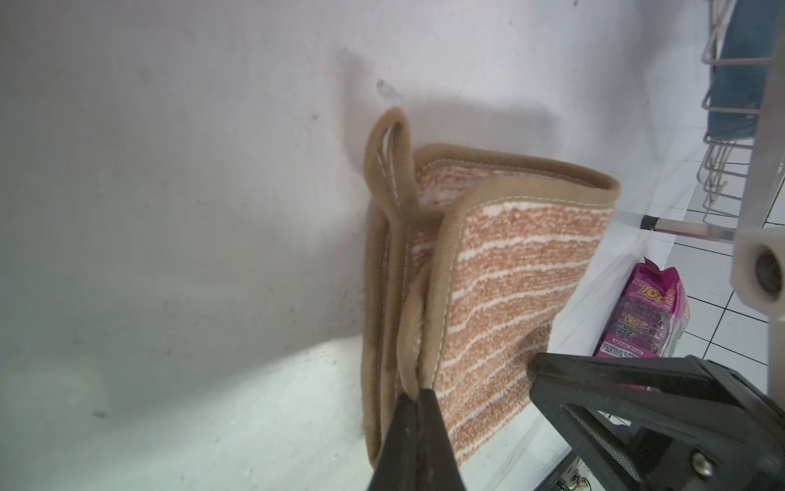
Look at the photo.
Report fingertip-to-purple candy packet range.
approx. 36.4 cm
